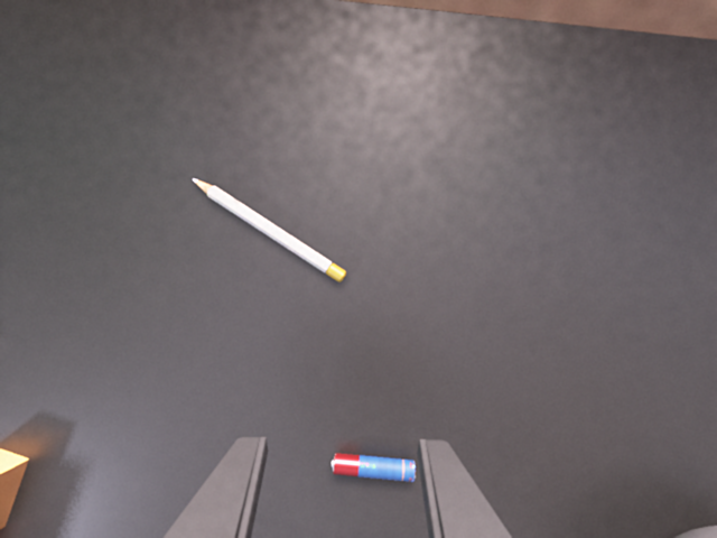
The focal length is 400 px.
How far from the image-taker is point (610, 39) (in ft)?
0.760

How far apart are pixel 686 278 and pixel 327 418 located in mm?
219

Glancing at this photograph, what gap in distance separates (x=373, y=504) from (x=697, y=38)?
12.87 inches

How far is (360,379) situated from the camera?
225 millimetres

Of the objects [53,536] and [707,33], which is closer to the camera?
[53,536]

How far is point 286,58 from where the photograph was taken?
234 millimetres

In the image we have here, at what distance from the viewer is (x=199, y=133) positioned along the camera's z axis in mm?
233

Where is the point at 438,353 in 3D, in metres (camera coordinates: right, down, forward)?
(0.046, 0.048, 0.225)

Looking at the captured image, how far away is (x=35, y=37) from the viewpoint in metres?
0.237

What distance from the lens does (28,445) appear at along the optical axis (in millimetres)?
226

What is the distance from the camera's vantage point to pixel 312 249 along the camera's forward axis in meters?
0.229

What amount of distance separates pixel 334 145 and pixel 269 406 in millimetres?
155

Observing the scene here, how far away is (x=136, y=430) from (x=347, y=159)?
0.197 m

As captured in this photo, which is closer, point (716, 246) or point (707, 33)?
point (716, 246)

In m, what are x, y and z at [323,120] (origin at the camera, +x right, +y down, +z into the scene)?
(-0.021, -0.087, 0.232)

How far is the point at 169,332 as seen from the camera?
0.228m
